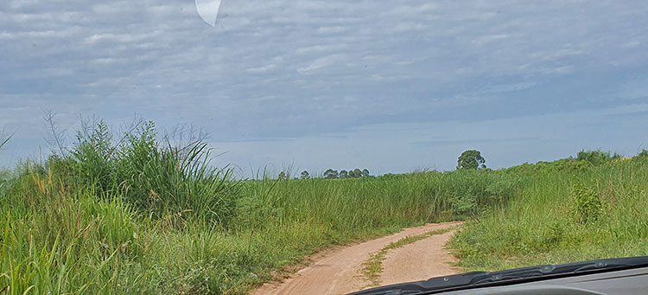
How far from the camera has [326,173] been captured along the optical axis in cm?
1389

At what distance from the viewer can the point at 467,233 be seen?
914 cm

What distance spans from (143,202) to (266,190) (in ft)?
8.44

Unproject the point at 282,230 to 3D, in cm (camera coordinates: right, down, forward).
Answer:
(-67, 132, 904)

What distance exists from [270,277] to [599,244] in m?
4.33

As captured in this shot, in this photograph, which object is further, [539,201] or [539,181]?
[539,181]

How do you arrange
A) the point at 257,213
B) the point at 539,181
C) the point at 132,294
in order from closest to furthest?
the point at 132,294 < the point at 257,213 < the point at 539,181

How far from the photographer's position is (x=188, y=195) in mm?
8562

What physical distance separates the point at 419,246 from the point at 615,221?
2.90m

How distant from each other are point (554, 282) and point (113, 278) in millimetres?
3467

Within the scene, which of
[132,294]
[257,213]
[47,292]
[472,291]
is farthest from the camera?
[257,213]

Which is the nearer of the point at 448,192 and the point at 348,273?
the point at 348,273

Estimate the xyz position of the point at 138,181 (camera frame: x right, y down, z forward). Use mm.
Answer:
(-2805, 510, 8594)

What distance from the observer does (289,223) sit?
31.9ft

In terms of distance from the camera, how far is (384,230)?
1201cm

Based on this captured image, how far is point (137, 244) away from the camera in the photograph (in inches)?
243

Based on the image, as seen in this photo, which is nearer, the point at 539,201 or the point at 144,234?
the point at 144,234

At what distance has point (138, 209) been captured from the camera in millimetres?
8250

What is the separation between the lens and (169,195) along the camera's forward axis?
8531 millimetres

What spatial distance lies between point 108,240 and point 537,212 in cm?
693

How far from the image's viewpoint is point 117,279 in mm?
4555

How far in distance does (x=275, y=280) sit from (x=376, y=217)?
637 cm

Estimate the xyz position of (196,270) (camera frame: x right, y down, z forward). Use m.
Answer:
(-1.28, 1.23, 5.70)
